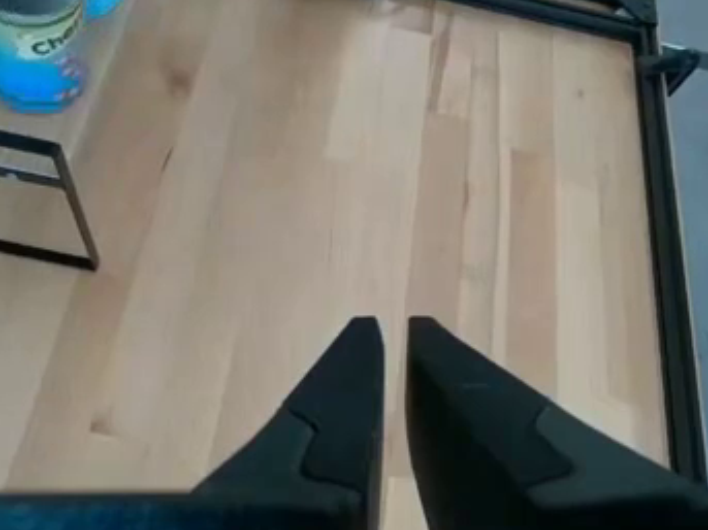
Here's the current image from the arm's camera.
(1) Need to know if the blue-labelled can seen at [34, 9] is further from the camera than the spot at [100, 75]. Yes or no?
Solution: no
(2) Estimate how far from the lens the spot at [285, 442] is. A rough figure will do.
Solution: I'd say 6 centimetres.
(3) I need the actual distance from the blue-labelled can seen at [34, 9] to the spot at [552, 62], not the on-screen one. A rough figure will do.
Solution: Somewhere around 57 centimetres.
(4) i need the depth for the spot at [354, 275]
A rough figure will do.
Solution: It's roughly 61 centimetres from the lens.
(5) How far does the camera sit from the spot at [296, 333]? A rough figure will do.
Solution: The spot at [296, 333] sits about 57 centimetres away.
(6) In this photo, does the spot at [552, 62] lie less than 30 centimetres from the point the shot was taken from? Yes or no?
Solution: no
